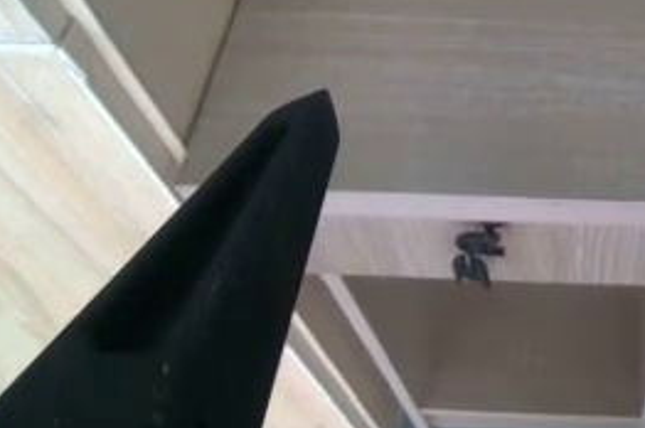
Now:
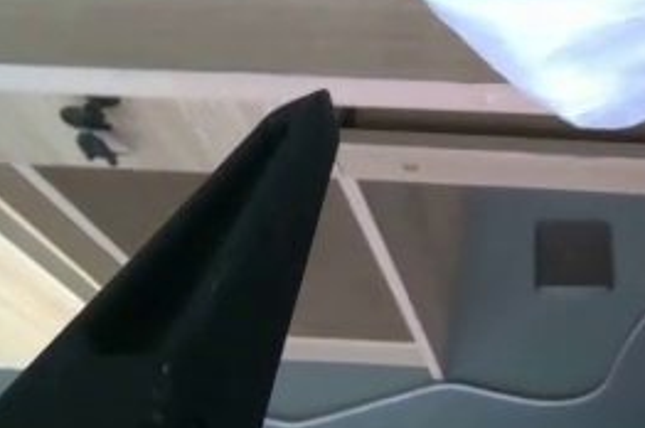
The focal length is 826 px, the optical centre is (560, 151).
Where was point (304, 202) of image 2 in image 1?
on the gripper
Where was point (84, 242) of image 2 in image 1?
[347, 337]
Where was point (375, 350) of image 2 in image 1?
[582, 423]
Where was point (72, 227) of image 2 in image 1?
[343, 324]
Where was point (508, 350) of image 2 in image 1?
out of view
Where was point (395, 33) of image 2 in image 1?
out of view
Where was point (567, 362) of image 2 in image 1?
out of view
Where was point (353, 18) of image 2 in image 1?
out of view
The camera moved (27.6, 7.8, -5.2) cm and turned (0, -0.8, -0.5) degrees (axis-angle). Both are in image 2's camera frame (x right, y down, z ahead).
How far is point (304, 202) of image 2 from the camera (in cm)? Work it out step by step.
Match in image 1: it moves with the camera, so can't triangulate
Depth ≈ 11.5 cm
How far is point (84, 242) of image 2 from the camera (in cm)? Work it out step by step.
Match in image 1: (347, 337)
Lens distortion: small
With the camera's turn undone = (347, 337) rotated by (0, 0.8, 0.5) degrees = (358, 335)
Disparity in x = 358 - 84 = 274 px
Pixels from centre = 358 - 560 = -202 px
Depth = (focal length · move right - pixels from centre · move ahead) / disparity = (826 · 27.6 - (-202) · (-5.2)) / 274 = (22797.6 - 1050.4) / 274 = 21747.2 / 274 = 79.4 cm
